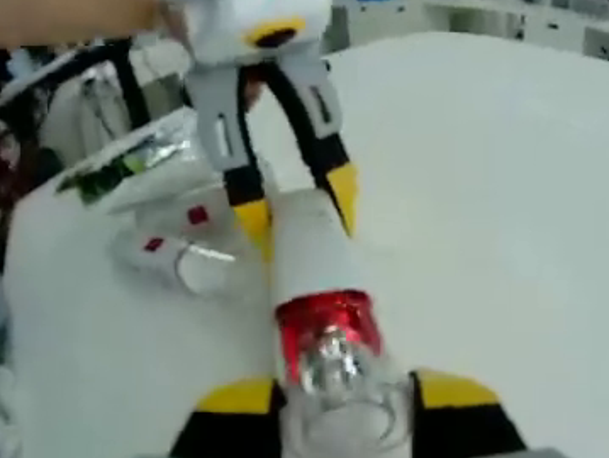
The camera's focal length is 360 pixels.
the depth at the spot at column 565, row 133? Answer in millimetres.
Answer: 312 millimetres
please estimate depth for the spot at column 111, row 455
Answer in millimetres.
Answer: 146 millimetres
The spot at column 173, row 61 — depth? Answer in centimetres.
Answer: 181.3 centimetres
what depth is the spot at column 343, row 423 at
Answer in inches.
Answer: 3.5 inches
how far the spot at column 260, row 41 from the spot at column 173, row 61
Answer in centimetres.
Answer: 202.1 centimetres
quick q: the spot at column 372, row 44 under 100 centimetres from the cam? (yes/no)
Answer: Yes
